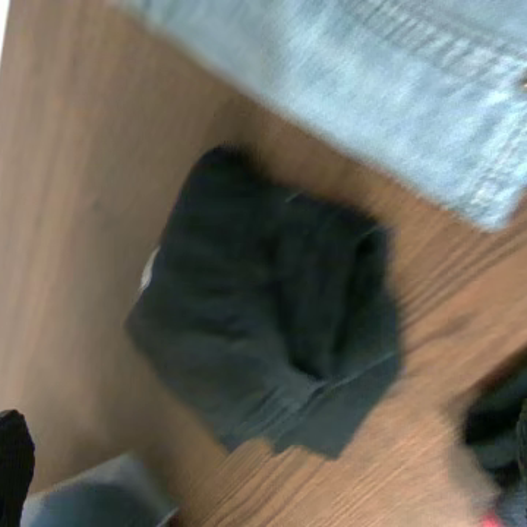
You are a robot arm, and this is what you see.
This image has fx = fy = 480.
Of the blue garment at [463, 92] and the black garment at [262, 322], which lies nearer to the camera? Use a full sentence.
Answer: The nearer to the camera, of the blue garment at [463, 92] and the black garment at [262, 322], is the blue garment.
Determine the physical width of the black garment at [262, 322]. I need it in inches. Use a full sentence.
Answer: Width-wise, the black garment at [262, 322] comes in at 5.9 inches.
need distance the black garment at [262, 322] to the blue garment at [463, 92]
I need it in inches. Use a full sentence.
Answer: In the real scene, the black garment at [262, 322] and the blue garment at [463, 92] are separated by 5.4 inches, point to point.
